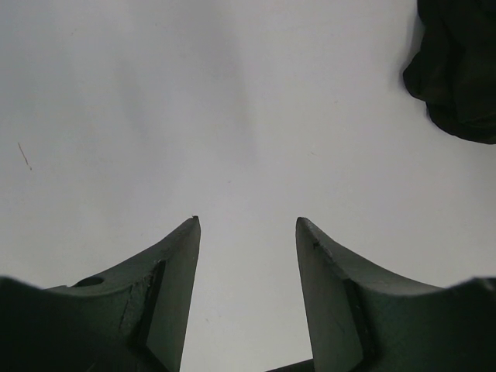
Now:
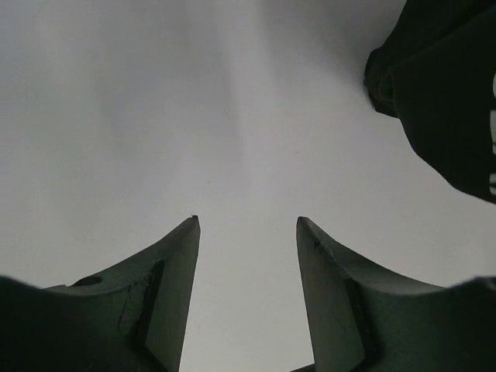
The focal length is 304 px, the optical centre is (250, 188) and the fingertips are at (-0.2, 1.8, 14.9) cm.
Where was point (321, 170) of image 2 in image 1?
[331, 170]
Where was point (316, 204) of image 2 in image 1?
[326, 202]
